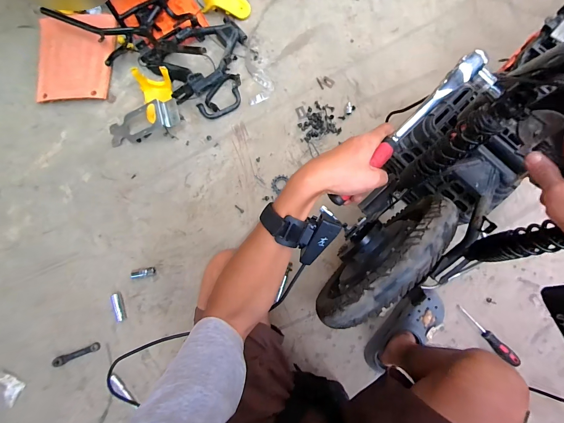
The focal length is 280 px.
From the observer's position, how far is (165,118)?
2.876 ft

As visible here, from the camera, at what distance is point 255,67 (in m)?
0.973

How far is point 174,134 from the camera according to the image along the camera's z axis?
0.925 meters

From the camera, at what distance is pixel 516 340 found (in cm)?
79.7

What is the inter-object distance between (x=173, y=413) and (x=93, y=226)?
0.763 metres

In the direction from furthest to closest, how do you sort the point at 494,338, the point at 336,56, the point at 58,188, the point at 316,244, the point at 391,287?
the point at 336,56 > the point at 58,188 > the point at 494,338 > the point at 391,287 > the point at 316,244

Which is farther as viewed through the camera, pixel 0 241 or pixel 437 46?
pixel 437 46

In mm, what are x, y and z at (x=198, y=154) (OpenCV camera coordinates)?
(-269, -184, 916)

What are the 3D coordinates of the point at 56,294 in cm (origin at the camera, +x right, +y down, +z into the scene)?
(-63.1, 23.2, 79.6)

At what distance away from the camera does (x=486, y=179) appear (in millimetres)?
573

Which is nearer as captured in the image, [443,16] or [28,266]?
[28,266]

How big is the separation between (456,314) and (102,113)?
1.263m

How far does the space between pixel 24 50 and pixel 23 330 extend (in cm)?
91.5

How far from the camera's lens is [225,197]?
0.887 meters

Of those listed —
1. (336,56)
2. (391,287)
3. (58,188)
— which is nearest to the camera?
(391,287)

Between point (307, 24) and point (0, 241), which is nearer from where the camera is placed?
point (0, 241)

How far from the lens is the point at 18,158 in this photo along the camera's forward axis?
2.958 ft

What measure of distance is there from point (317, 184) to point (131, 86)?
3.058 feet

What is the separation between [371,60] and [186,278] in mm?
935

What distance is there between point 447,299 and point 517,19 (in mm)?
981

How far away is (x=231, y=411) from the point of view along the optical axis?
28.4cm

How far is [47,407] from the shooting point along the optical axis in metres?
0.745

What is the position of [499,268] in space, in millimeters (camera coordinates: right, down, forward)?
(637, 166, 831)
